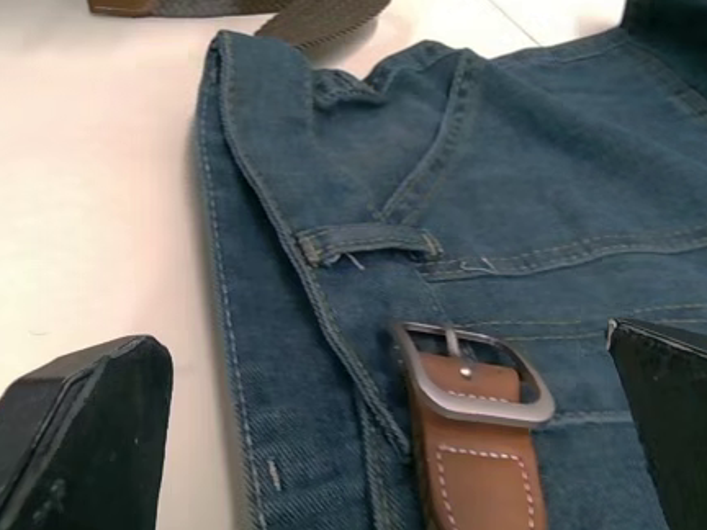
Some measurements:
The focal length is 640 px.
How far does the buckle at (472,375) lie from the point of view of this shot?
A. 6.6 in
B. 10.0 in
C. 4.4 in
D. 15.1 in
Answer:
A.
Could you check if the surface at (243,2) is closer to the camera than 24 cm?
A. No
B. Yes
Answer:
A.
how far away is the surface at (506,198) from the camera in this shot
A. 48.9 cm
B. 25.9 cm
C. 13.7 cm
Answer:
B.
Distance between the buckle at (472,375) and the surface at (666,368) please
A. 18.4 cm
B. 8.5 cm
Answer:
B.
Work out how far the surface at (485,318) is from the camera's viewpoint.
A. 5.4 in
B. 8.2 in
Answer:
B.
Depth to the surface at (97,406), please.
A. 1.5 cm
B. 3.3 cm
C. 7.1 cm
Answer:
C.
